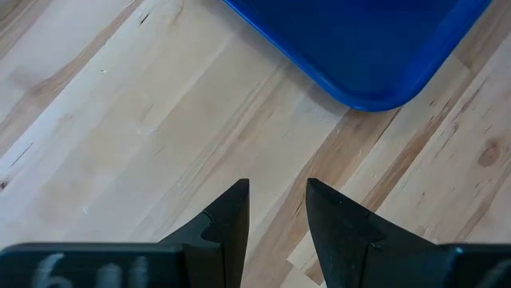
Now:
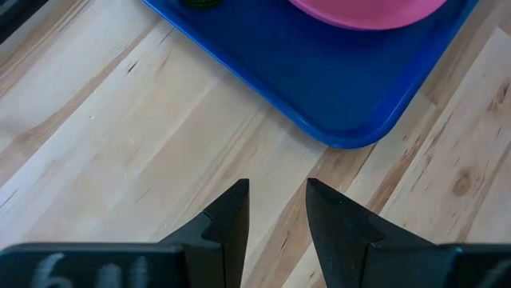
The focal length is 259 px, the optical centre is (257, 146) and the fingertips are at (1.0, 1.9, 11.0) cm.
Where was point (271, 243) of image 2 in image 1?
[285, 207]
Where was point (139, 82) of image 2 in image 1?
[152, 34]
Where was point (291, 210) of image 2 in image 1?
[306, 174]
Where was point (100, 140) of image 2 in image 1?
[112, 95]
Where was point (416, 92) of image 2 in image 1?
[450, 52]
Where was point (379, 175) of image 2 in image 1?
[402, 141]
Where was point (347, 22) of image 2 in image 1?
out of view
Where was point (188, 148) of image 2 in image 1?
[203, 106]
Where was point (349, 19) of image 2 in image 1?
out of view
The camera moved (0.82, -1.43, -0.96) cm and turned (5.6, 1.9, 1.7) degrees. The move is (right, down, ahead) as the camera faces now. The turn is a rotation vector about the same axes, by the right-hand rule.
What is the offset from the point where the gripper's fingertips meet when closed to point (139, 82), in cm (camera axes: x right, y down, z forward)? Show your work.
Same point in image 1: (152, 34)
Lens distortion: small
Corrected for the turn = (152, 34) rotated by (-5.6, -1.9, -1.7) degrees = (143, 65)
Parallax in y = 65 − 82 = -17 px
Pixels from centre = 65 − 146 = -81 px
Depth = (focal length × move down − pixels from centre × move ahead) ÷ parallax = (259 × (-1.43) − (-81) × (-0.96)) ÷ (-17) = (-370.37 − 77.76) ÷ (-17) = -448.13 ÷ (-17) = 26.4 cm
Right of the camera = (x − centre x) × depth ÷ focal length = (139 − 257) × 26.4 ÷ 259 = -12.0 cm
Down from the camera = (y − centre y) × depth ÷ focal length = (82 − 146) × 26.4 ÷ 259 = -6.5 cm
From the fingertips = (right, down, depth) − fingertips = (-12.0, -6.5, 26.4) − (1.0, 1.9, 11.0) = (-13.0, -8.4, 15.4) cm
Would the fingertips close on that exact spot? no
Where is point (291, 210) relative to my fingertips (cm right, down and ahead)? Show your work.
Same point in image 1: (306, 174)
Lens distortion: small
Corrected for the turn = (306, 174) rotated by (-5.6, -1.9, -1.7) degrees = (299, 198)
Parallax in y = 198 − 210 = -12 px
Pixels from centre = 198 − 146 = 52 px
Depth = (focal length × move down − pixels from centre × move ahead) ÷ parallax = (259 × (-1.43) − 52 × (-0.96)) ÷ (-12) = (-370.37 − (-49.92)) ÷ (-12) = -320.45 ÷ (-12) = 26.7 cm
Right of the camera = (x − centre x) × depth ÷ focal length = (291 − 257) × 26.7 ÷ 259 = 3.5 cm
Down from the camera = (y − centre y) × depth ÷ focal length = (210 − 146) × 26.7 ÷ 259 = 6.6 cm
From the fingertips = (right, down, depth) − fingertips = (3.5, 6.6, 26.7) − (1.0, 1.9, 11.0) = (2.5, 4.7, 15.7) cm
Would the fingertips close on that exact spot? no
